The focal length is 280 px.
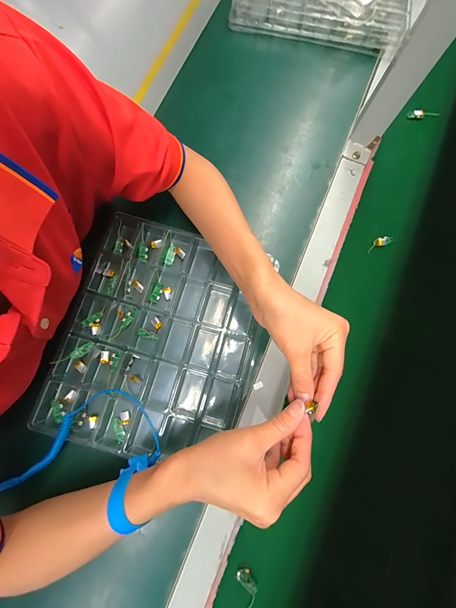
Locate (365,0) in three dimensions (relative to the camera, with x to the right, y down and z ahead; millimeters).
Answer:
(212, -467, 431)

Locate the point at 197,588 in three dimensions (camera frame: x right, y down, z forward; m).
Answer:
(-0.034, 0.319, 0.315)

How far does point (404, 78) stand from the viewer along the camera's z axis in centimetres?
35.6

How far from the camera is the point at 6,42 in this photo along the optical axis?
0.609 feet

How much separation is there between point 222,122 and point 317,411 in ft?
1.496

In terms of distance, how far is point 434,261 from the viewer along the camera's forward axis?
0.519 metres

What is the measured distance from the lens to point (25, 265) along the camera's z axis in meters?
0.217

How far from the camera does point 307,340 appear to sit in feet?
0.810

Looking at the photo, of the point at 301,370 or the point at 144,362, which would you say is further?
the point at 144,362

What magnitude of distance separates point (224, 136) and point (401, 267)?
421mm

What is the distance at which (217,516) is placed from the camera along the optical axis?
0.337m

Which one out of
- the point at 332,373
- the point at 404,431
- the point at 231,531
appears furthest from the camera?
the point at 404,431

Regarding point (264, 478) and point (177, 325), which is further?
point (177, 325)

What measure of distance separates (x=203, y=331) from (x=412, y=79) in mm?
416

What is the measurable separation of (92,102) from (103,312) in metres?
0.237

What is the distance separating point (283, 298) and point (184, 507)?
290mm

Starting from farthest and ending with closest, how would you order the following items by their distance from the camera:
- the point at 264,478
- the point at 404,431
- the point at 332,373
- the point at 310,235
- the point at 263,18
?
the point at 404,431, the point at 263,18, the point at 310,235, the point at 332,373, the point at 264,478

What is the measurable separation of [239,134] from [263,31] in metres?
0.200

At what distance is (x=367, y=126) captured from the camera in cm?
42.3

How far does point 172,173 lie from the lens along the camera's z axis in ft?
1.093

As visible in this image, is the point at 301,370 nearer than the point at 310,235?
Yes

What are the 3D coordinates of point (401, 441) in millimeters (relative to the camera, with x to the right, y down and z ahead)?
(359, 285, 582)

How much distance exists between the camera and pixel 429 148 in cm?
49.2
